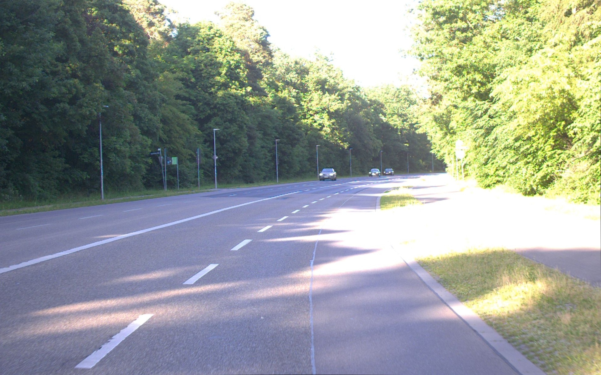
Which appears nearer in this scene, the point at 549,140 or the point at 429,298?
the point at 429,298

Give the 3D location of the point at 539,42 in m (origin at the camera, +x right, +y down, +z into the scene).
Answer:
(11.18, -6.49, 49.76)

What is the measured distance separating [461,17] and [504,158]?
810 cm

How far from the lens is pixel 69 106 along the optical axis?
170 feet

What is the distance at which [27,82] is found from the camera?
39564mm

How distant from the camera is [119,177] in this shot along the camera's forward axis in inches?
2739

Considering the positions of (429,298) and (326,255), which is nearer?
(429,298)

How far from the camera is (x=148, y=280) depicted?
1461cm

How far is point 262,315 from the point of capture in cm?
1113

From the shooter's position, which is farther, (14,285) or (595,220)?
(595,220)

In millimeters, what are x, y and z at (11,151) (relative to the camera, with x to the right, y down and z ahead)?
(-13903, -1563, 51872)

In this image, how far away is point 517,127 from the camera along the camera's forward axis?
162 ft

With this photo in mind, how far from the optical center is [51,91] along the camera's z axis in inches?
1787

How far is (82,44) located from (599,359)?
47.2m

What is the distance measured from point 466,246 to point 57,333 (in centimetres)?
1140

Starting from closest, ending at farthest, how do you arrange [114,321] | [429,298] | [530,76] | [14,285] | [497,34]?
[114,321] < [429,298] < [14,285] < [530,76] < [497,34]

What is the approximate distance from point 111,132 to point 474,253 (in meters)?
45.7

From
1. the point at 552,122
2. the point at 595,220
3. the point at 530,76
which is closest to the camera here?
the point at 595,220

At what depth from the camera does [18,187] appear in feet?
170

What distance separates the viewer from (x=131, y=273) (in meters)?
15.4

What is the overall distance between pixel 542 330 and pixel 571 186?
117 feet

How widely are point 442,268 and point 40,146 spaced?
150 ft

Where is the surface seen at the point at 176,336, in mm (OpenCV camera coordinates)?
(-1112, 1383, 9757)
